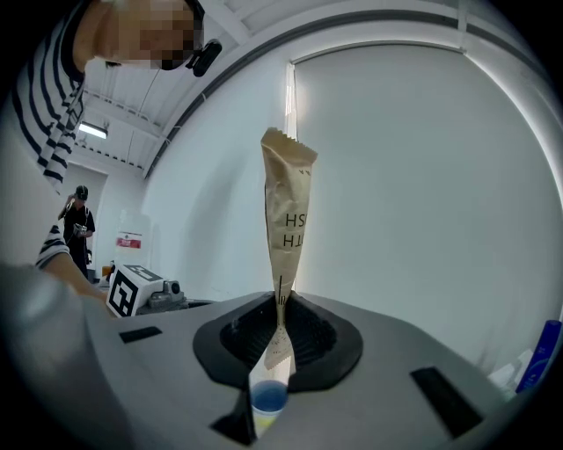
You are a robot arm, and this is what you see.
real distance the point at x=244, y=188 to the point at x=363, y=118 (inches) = 19.5
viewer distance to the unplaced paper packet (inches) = 3.0
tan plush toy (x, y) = Not in view.
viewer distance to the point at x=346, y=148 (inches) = 14.9
